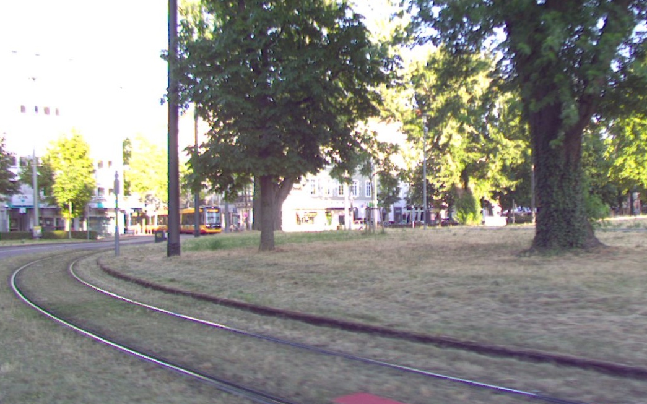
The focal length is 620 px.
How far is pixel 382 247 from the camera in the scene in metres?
18.6

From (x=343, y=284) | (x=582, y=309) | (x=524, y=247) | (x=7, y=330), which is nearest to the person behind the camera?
(x=582, y=309)

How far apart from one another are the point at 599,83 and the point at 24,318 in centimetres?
964

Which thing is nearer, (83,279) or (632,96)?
(632,96)

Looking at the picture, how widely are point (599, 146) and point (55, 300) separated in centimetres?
1290

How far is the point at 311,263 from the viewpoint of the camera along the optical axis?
14316 millimetres

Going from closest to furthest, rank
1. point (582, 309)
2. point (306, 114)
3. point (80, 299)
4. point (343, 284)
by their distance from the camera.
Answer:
point (582, 309)
point (343, 284)
point (80, 299)
point (306, 114)

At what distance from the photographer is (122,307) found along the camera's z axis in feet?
35.4

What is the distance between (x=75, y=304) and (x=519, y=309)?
772 cm

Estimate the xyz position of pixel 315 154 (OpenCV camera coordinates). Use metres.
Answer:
(-0.22, -1.48, 20.06)

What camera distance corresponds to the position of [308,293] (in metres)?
9.92

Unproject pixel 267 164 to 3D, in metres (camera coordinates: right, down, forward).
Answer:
(-1.56, -1.03, 17.77)

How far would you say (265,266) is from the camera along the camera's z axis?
14.5 metres

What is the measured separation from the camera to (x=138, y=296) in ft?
41.0

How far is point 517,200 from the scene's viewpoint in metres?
74.8

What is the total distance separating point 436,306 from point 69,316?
5.75 metres

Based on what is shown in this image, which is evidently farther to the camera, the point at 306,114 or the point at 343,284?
the point at 306,114

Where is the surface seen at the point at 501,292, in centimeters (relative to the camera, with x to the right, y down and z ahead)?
(243, 120, 816)

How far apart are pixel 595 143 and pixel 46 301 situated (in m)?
13.0

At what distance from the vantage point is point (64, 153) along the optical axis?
62.0 meters

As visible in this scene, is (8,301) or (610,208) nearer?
(8,301)

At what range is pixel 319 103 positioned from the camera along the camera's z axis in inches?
814

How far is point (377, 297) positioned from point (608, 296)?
3.21m
